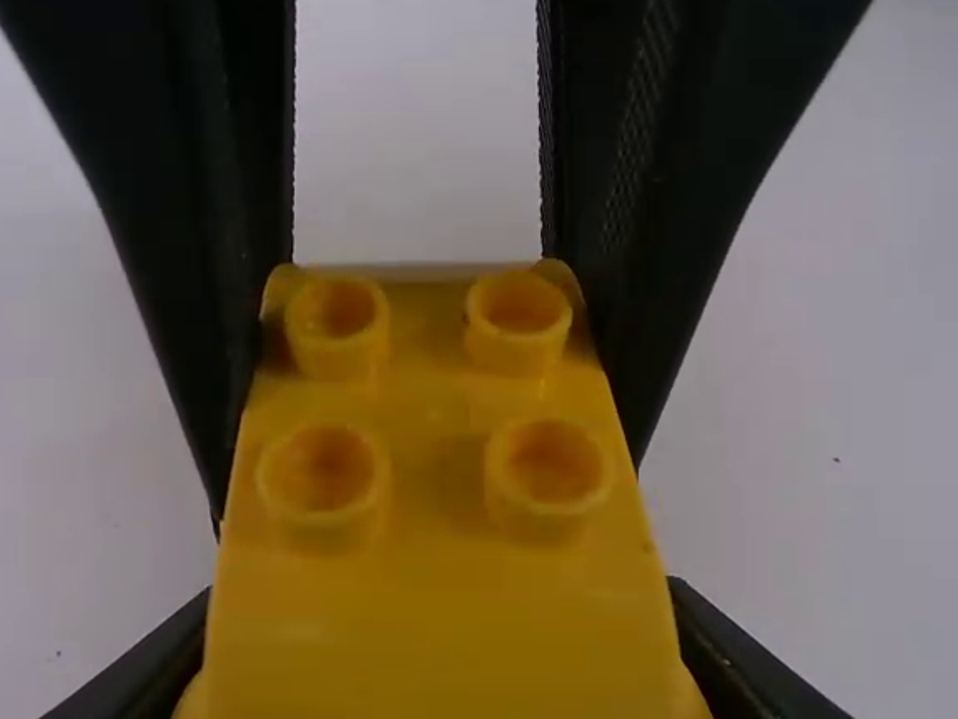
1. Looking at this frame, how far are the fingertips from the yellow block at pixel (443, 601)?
4.8 centimetres from the fingertips.
